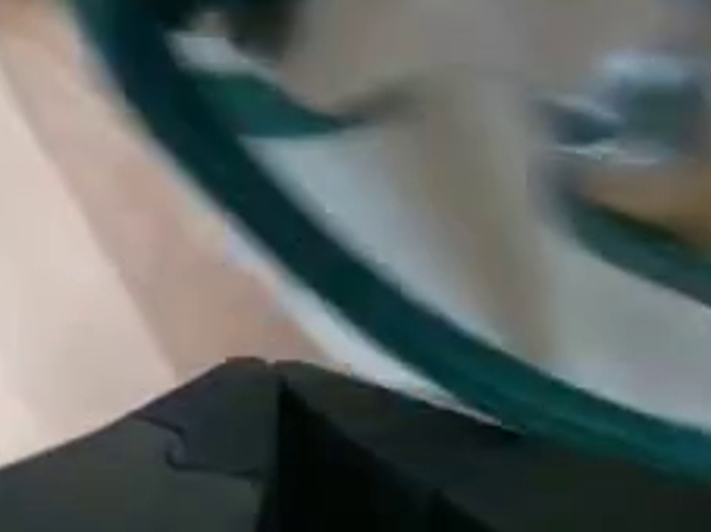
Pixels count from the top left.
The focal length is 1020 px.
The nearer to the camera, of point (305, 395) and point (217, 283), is point (305, 395).
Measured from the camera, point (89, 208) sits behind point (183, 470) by 7.2 in.
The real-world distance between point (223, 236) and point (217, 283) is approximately 0.5 in.
